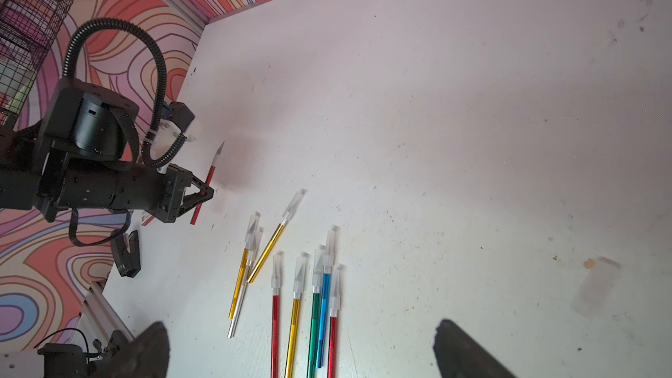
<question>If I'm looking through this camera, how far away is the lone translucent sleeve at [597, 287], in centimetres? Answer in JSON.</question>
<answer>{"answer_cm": 20.8}</answer>
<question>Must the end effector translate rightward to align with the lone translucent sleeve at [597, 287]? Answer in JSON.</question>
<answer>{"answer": true}</answer>
